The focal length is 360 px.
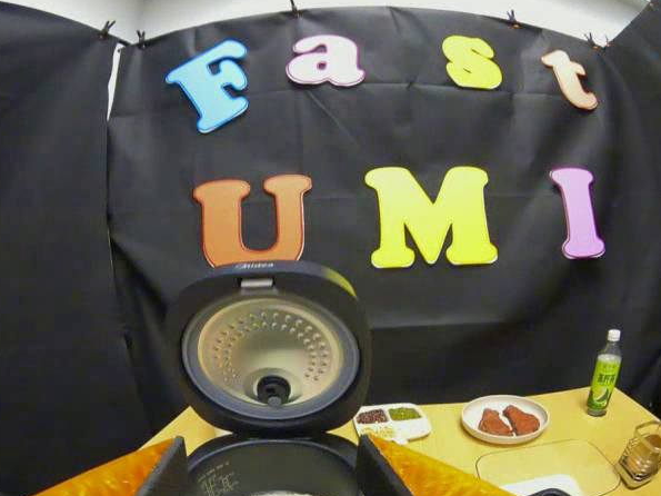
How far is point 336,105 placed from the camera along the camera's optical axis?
36.24 inches

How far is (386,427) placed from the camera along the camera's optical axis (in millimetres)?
617

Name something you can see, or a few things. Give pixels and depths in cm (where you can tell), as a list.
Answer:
- green bottle (606, 373)
- white rice box (541, 484): 36.0 cm
- divided dish (390, 417): 66.1 cm
- wire chopstick holder (644, 453)

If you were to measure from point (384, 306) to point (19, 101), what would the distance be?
114.8 cm

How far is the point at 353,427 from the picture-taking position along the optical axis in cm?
64.2

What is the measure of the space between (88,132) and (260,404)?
0.955 metres

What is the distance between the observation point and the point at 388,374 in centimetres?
86.2

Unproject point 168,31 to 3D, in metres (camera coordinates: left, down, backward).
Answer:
(0.525, -0.910, -0.951)

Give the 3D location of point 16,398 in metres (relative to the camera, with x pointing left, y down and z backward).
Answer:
(0.727, 0.377, -0.509)

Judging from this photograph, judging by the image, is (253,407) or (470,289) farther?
(470,289)

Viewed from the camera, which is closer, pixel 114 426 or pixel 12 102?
pixel 12 102

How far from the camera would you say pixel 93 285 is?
79.5 cm

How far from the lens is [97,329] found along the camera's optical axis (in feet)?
2.558

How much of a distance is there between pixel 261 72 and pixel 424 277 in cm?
80.3

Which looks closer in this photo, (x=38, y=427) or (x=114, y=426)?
(x=38, y=427)

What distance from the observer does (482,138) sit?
899 millimetres

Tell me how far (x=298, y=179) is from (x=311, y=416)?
68.1cm

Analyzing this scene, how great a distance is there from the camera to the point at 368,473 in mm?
119
